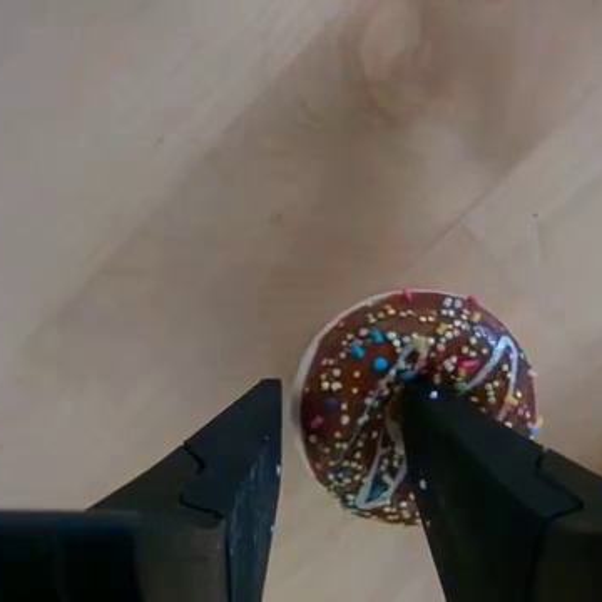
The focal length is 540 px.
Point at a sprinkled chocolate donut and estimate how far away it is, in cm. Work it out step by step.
Pixel: (413, 333)
Edges: (311, 469), (503, 327)
Apparent size = sqrt((503 - 311)^2 + (469 - 327)^2) = 239 px
Physical size ≈ 4.7 cm
Depth = focal length * physical size / apparent size = 540 * 4.7 / 239 = 10.6 cm
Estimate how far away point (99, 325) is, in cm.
12.2
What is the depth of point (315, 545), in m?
0.14
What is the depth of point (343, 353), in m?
0.10
